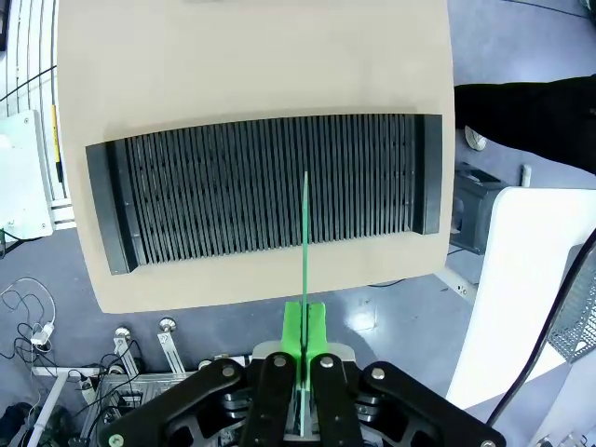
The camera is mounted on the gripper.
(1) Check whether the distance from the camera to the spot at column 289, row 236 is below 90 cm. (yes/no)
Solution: Yes.
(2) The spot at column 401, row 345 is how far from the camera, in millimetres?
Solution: I'd estimate 1843 mm.
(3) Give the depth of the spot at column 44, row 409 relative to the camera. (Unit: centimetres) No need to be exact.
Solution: I'd say 110 cm.
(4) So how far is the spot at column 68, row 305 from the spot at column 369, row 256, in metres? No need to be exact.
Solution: They're about 1.55 m apart.
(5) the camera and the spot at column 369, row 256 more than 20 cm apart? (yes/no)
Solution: Yes.
